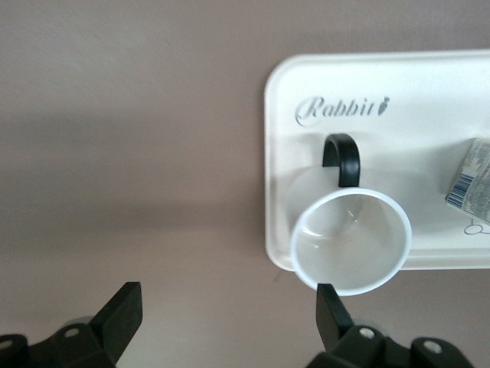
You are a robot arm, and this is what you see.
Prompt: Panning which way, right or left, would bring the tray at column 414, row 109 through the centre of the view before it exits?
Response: right

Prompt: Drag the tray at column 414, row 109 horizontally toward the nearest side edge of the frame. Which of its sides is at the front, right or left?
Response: right

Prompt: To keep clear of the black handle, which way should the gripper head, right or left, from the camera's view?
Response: left

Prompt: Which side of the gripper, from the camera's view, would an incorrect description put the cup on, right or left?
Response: left

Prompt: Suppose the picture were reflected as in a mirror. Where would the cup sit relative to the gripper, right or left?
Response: left

